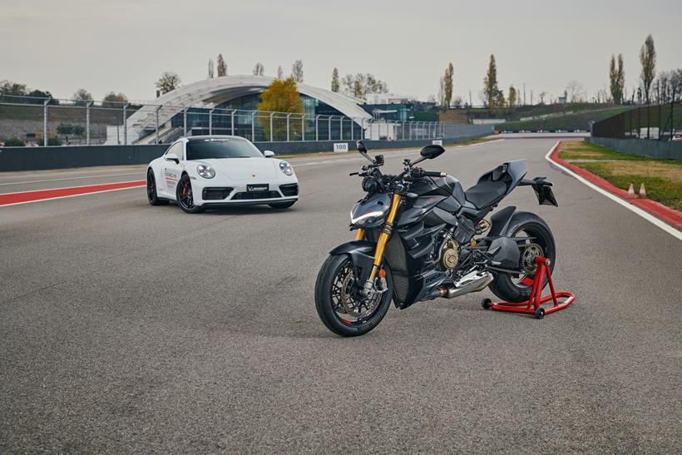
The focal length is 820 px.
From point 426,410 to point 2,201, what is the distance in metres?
14.0

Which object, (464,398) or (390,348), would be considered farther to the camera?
(390,348)

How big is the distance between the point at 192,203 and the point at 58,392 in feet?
30.7

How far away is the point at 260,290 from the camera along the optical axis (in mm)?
7266

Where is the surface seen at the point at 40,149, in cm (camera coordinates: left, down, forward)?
(1052, -274, 2866)

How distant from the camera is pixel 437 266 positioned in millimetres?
5961

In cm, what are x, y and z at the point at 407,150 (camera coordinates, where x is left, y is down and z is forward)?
(-491, -574, 6078)

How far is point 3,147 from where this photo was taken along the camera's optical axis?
89.5 feet

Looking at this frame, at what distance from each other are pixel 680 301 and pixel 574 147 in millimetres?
49864

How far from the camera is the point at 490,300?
657cm

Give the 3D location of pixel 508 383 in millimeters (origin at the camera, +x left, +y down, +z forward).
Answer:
(-947, 879, 4629)

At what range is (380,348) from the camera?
212 inches

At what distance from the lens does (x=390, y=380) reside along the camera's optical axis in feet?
15.4

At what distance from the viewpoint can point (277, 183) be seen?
1368 cm

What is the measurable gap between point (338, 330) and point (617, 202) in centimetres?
1155

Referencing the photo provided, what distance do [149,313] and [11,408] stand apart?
2238 mm

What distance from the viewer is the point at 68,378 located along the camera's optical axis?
15.5 feet

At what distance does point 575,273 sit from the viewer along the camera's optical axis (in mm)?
8094

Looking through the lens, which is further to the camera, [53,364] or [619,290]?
[619,290]

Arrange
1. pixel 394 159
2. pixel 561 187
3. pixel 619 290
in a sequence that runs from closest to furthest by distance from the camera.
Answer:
1. pixel 619 290
2. pixel 561 187
3. pixel 394 159

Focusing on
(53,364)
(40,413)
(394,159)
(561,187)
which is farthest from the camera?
(394,159)

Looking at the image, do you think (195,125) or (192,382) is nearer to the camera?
(192,382)

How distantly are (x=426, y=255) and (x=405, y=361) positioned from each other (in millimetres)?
1009
